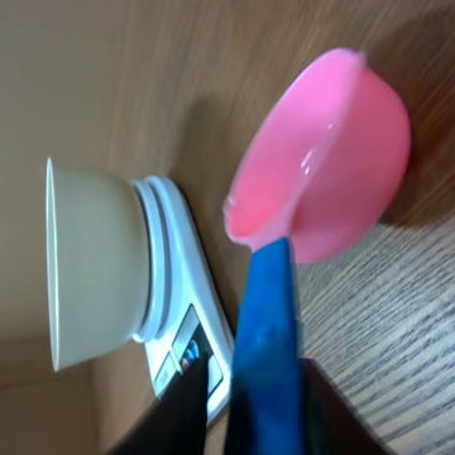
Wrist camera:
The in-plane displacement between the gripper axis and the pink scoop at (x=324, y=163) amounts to 1.9 cm right and 4.1 cm up.
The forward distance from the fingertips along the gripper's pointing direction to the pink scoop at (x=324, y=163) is 3.6 cm.
